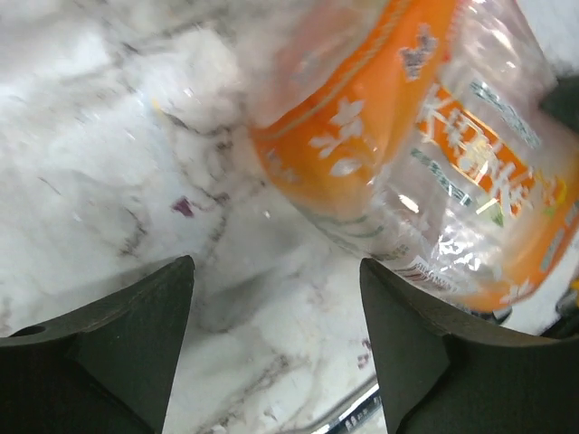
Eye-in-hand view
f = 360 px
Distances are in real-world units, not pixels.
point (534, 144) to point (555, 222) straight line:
3.6 centimetres
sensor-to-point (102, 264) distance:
13.9 centimetres
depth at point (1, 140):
11.8 centimetres
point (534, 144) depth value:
13.8 centimetres
